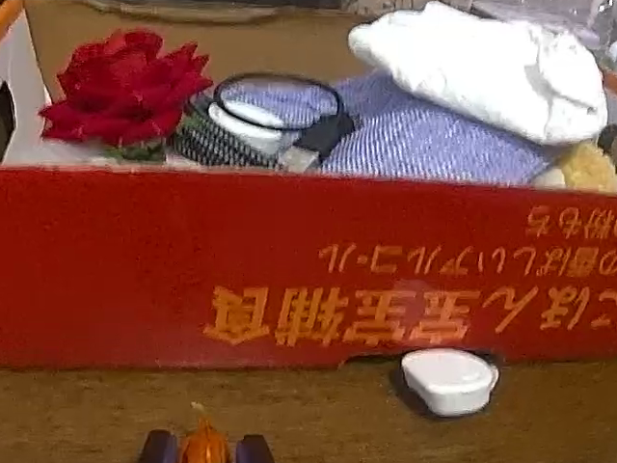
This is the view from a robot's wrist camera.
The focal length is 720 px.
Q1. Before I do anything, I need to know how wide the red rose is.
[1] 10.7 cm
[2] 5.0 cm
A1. 2

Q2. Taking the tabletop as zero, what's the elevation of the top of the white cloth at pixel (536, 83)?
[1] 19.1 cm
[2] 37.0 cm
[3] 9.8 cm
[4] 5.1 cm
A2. 3

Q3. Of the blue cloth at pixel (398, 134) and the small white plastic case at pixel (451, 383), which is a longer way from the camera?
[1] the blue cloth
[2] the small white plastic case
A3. 1

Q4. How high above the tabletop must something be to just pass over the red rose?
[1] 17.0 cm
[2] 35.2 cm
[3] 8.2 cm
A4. 3

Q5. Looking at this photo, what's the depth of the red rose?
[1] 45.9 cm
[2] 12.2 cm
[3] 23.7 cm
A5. 3

